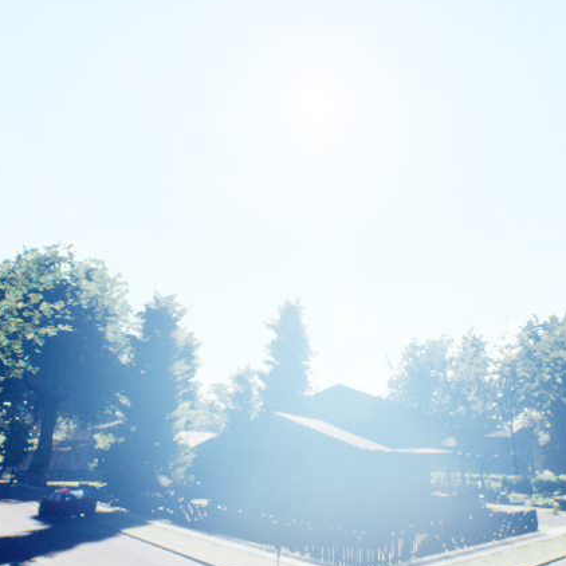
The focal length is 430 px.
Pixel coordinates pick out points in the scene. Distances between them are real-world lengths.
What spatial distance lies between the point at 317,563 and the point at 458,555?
19.8 feet

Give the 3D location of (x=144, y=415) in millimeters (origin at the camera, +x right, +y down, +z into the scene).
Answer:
(-9476, 9481, 30428)

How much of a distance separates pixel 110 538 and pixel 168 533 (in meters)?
2.54

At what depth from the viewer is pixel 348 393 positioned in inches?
1427

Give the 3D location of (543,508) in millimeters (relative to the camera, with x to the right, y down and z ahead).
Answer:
(23179, 20236, 33702)

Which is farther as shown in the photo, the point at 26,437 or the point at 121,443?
the point at 26,437

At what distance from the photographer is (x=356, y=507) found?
470 inches

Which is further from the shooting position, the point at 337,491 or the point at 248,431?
the point at 248,431

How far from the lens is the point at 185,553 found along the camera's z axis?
16355 mm

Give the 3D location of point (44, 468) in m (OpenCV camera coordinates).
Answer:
(-31.45, 25.45, 59.36)

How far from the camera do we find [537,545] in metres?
17.7

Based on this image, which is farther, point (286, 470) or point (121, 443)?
point (121, 443)

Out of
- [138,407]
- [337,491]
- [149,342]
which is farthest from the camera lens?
[149,342]

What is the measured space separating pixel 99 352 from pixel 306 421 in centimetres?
3869

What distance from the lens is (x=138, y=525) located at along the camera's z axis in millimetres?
23229

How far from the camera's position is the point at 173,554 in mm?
16667

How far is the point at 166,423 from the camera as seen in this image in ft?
98.8

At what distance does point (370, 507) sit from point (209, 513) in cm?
1080

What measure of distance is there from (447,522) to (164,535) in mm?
13224

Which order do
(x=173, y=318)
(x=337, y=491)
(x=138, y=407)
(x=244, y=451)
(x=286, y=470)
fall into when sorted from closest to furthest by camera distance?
(x=337, y=491), (x=286, y=470), (x=244, y=451), (x=138, y=407), (x=173, y=318)

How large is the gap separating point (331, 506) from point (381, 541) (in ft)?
32.0

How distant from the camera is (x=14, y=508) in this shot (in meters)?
30.7

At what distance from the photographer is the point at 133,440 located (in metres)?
30.2
